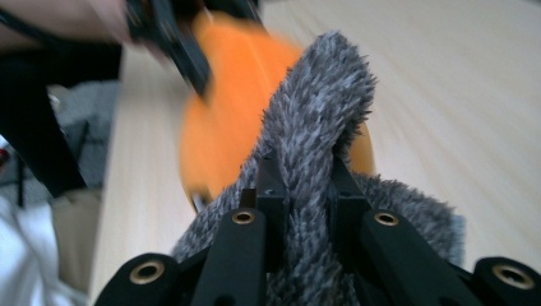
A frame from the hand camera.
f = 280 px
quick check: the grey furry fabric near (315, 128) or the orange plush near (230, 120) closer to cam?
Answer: grey furry fabric
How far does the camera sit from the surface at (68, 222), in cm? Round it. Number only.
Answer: 30
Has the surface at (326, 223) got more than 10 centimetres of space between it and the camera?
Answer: No
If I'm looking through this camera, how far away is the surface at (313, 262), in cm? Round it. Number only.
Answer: 7
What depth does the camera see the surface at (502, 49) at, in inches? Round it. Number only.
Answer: 13
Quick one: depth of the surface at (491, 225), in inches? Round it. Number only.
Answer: 7
